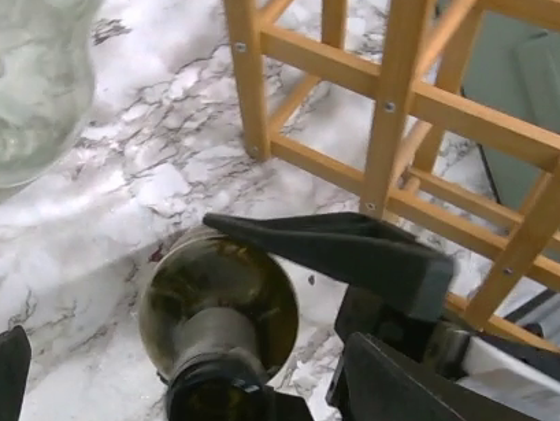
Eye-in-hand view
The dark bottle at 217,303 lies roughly 7.2 centimeters from the fingertips.
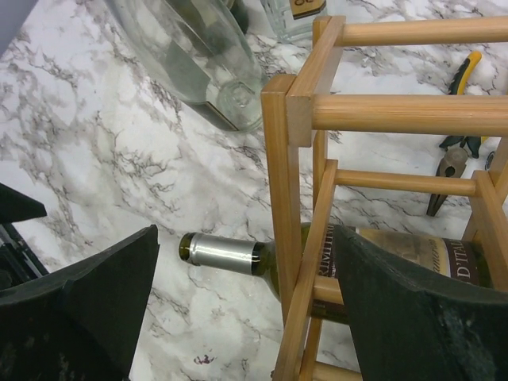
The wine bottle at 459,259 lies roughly 14.8 centimeters from the fingertips.
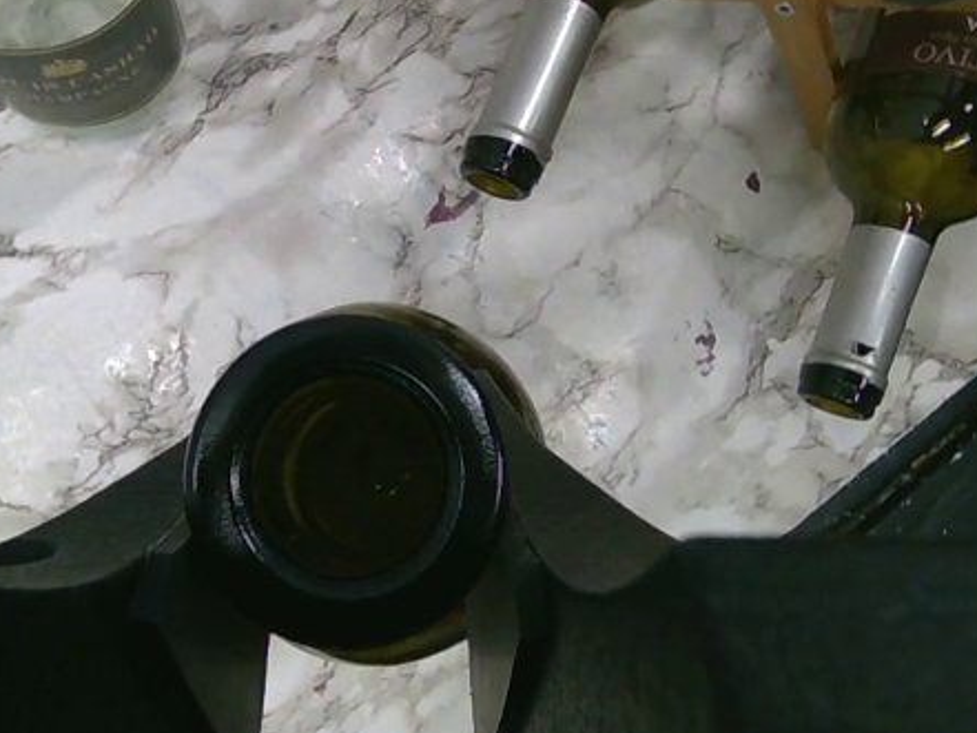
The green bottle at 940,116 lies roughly 26.4 centimeters from the fingertips.
